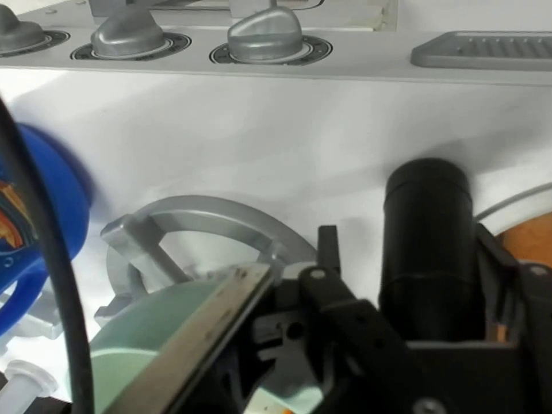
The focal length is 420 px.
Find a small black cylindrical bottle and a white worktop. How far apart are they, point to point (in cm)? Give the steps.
Small black cylindrical bottle: at (428, 230), depth ~ 14.2 cm
White worktop: at (359, 258), depth ~ 20.4 cm
Difference in the image plane ~ 2.5 cm
Depth difference = 20.4 - 14.2 = 6.2 cm
Total distance = sqrt(difference in the image plane**2 + depth difference**2) = sqrt(2.5**2 + 6.2**2) = 6.7 cm
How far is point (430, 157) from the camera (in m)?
0.164
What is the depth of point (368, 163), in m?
0.172
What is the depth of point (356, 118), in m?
0.162
